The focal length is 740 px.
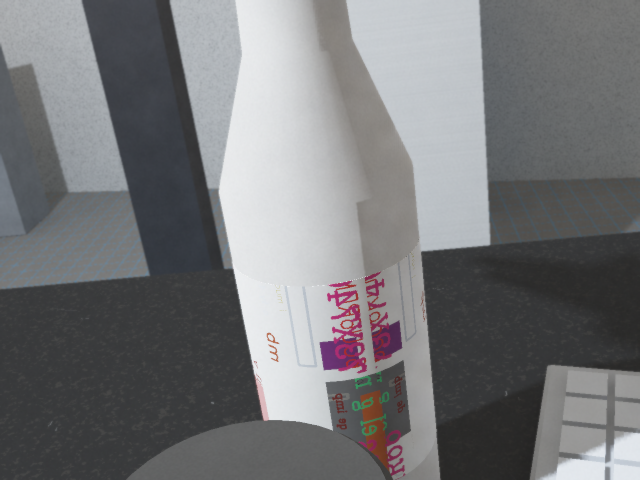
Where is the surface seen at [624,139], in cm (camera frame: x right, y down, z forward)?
(98.7, -32.6, 241.3)

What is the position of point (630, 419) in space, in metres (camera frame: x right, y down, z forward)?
(0.120, 0.069, 0.288)

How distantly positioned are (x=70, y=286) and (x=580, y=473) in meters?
0.37

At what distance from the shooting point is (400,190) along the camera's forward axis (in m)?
0.21

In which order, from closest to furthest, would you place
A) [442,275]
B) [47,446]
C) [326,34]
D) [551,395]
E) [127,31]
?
1. [326,34]
2. [551,395]
3. [47,446]
4. [442,275]
5. [127,31]

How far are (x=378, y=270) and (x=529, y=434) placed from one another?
143 millimetres

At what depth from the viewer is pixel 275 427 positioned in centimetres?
18.1

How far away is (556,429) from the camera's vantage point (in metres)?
0.29

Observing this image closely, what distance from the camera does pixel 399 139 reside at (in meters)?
0.22

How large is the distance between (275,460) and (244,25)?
0.11 metres

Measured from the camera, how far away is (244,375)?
384 mm

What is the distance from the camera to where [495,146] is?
254.4cm

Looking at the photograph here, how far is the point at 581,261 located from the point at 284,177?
301mm

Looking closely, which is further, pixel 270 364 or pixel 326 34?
pixel 270 364

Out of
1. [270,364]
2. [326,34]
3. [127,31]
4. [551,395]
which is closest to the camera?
[326,34]

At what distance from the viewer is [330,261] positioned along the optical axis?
0.21 m

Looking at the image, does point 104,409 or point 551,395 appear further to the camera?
point 104,409

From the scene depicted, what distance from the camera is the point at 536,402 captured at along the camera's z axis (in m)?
0.33

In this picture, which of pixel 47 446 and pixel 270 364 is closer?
pixel 270 364

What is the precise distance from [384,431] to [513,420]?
0.11 metres

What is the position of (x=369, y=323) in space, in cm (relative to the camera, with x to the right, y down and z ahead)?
(1.4, 2.4, 21.8)

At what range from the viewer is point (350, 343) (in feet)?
0.72

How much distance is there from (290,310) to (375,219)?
1.44 inches
